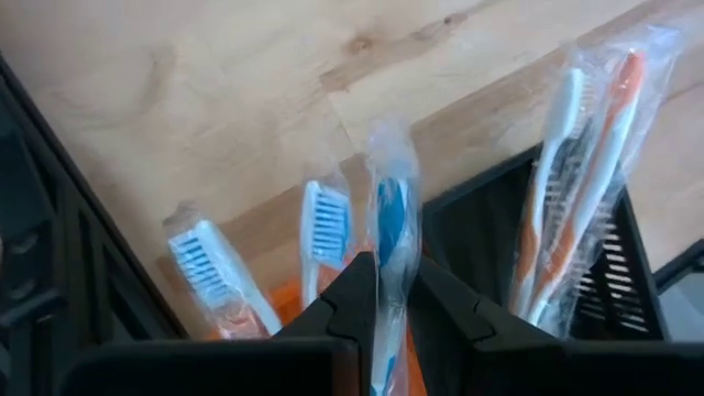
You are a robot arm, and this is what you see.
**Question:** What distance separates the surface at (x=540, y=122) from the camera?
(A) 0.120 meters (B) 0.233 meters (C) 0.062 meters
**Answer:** (B) 0.233 meters

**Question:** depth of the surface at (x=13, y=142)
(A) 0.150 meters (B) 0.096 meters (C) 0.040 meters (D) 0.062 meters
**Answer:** (A) 0.150 meters

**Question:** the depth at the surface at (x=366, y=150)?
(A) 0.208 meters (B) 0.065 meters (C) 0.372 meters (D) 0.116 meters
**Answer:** (A) 0.208 meters

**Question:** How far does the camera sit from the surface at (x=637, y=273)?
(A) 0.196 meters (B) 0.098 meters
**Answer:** (A) 0.196 meters

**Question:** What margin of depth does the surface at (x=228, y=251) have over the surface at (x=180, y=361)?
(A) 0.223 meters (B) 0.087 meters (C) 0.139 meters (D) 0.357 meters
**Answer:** (B) 0.087 meters

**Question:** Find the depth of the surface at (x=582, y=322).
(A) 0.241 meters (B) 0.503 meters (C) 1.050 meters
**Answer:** (A) 0.241 meters

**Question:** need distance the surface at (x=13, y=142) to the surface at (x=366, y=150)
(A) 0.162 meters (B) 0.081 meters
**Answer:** (A) 0.162 meters

